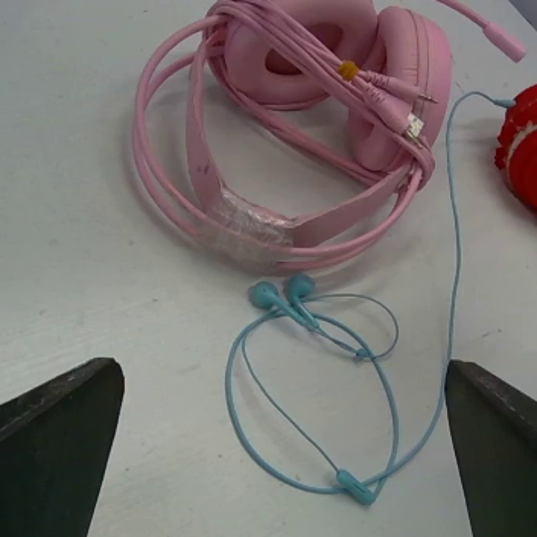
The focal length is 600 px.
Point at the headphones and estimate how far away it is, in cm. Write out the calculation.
Position in the image: (298, 38)
Endpoints: (200, 22), (419, 189)
Size in the image = √((419 - 200)² + (189 - 22)²) = 275 px
Physical size ≈ 17.1 cm
Depth = focal length × physical size / size in the image = 600 × 17.1 / 275 = 37.3 cm
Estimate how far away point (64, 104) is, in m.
0.37
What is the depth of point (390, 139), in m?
0.37
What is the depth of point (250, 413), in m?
0.31
